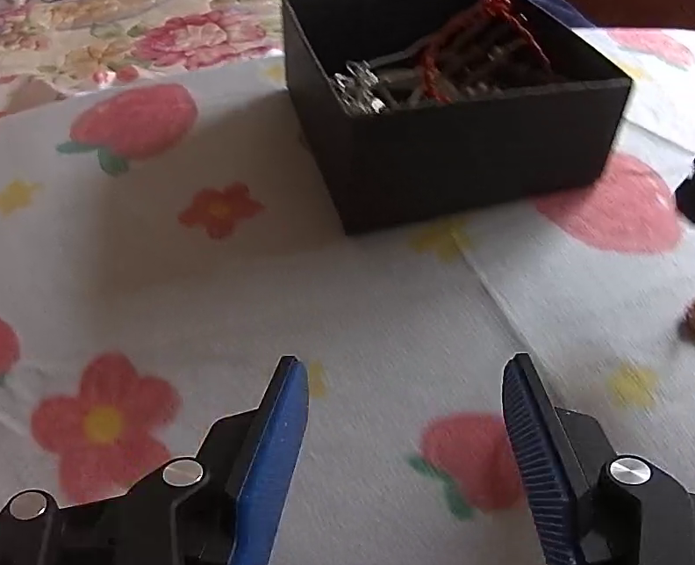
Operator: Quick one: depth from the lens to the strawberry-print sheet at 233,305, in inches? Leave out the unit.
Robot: 7.6
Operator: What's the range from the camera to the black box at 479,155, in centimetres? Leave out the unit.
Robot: 19.7
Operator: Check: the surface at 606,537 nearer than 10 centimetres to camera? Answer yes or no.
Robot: yes
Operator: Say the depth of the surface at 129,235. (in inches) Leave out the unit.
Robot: 8.5
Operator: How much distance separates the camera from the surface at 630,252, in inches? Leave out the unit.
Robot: 8.1
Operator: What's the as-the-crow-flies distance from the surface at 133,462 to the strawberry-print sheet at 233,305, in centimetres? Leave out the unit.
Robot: 6.7
